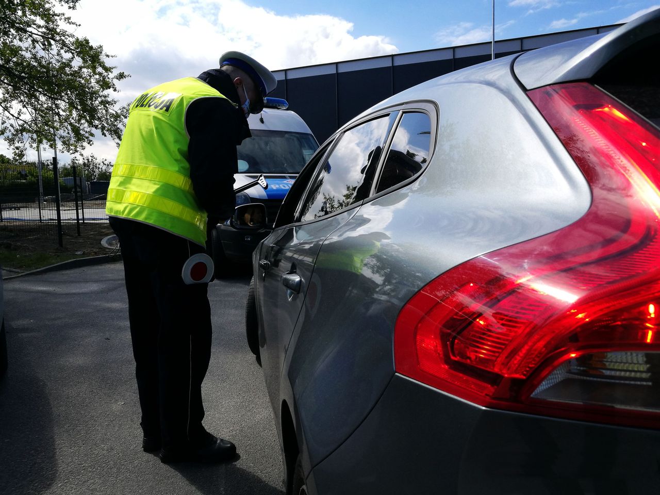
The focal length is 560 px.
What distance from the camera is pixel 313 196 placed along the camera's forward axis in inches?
101

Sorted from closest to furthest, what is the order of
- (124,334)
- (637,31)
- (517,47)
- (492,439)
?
(492,439), (637,31), (124,334), (517,47)

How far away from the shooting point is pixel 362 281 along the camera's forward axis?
133 cm

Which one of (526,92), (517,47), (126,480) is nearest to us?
(526,92)

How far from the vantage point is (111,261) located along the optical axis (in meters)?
10.4

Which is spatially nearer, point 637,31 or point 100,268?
point 637,31

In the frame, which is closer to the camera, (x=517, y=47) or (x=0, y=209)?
(x=0, y=209)

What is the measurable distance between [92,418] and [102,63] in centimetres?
1370

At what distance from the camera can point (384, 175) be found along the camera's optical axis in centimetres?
181

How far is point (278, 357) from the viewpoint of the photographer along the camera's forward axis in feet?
7.02

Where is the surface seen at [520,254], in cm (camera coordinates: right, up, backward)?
(33, -1, -99)

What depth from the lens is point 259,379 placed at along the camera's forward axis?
13.3ft

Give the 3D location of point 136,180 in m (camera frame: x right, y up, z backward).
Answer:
(-0.91, 0.32, -2.66)

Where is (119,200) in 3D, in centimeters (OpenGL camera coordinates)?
(-101, 22, -270)

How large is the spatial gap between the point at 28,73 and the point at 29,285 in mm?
8423

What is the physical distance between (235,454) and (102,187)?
42.2 m

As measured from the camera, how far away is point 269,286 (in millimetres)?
2523

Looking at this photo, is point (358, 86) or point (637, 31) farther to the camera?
point (358, 86)

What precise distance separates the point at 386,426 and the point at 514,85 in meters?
0.89

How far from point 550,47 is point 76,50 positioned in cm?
1544

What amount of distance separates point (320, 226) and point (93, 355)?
3.32 meters

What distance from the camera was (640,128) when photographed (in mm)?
1123

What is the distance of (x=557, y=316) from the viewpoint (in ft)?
2.94
